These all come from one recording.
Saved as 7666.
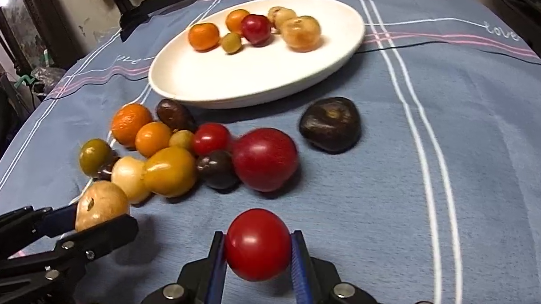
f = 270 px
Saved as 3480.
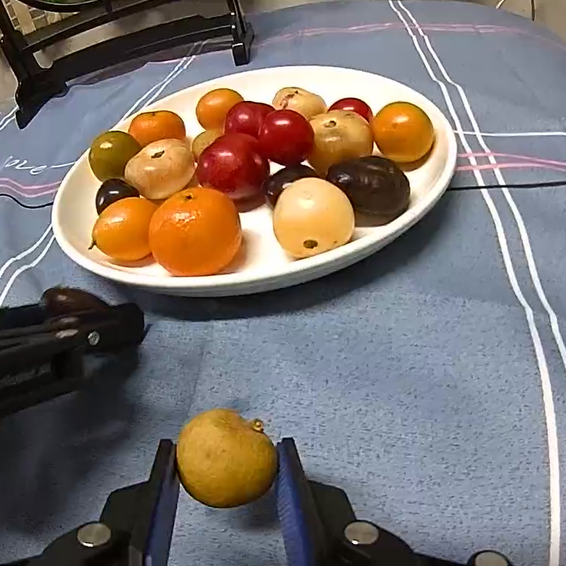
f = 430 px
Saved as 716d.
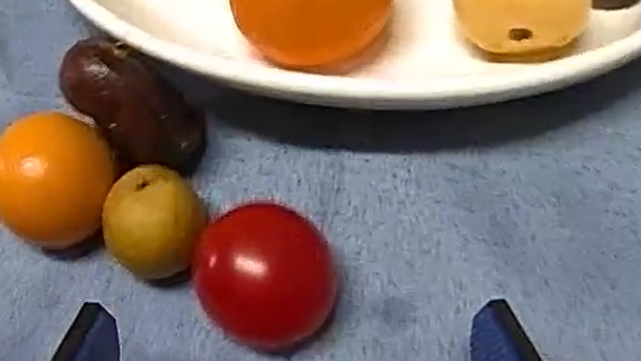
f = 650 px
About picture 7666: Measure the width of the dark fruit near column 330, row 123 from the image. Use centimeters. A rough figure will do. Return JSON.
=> {"estimate_cm": 5}
